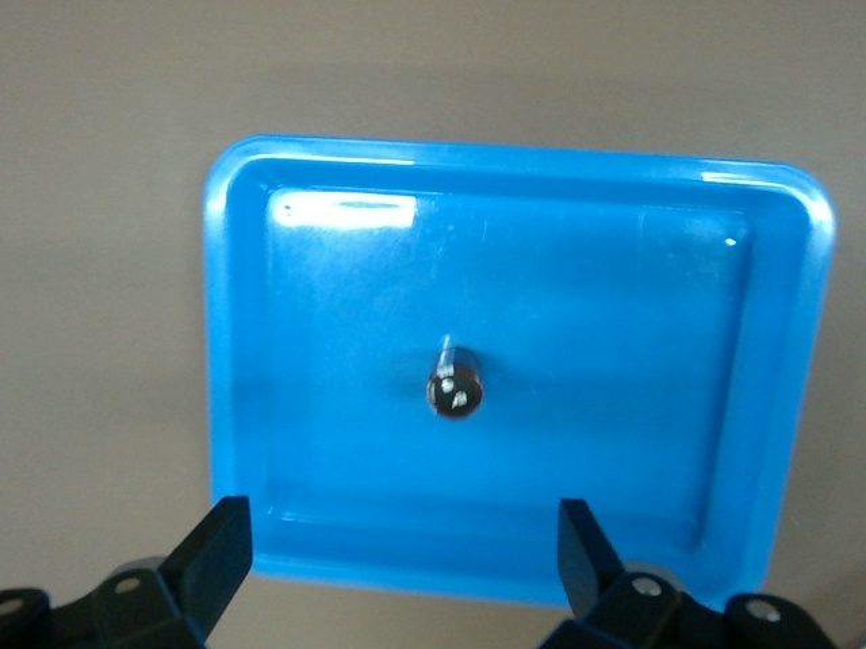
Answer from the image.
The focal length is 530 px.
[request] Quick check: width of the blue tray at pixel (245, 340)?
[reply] roughly 33.4 cm
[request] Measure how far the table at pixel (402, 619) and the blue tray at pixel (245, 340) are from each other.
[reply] roughly 21.9 cm
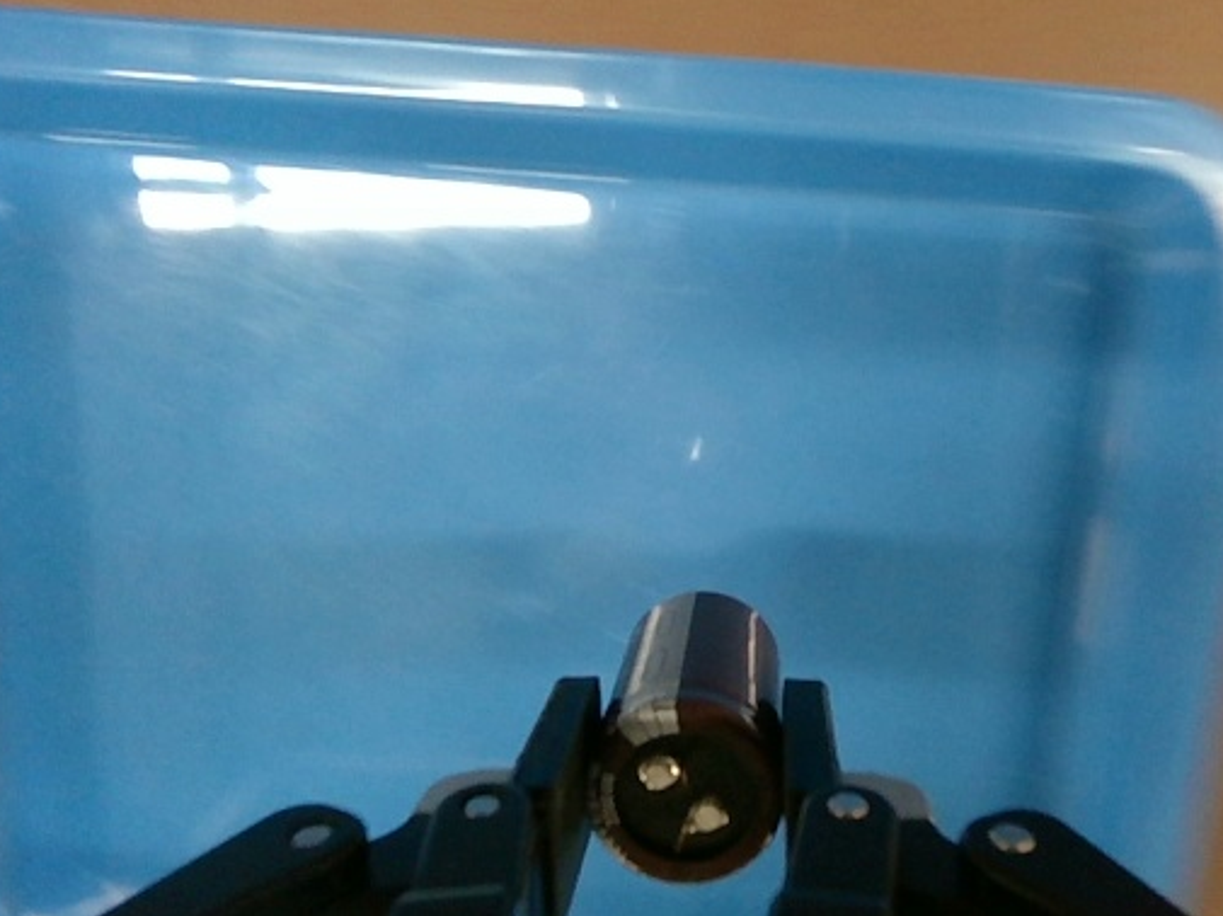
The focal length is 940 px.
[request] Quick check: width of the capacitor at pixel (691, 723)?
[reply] roughly 2.7 cm
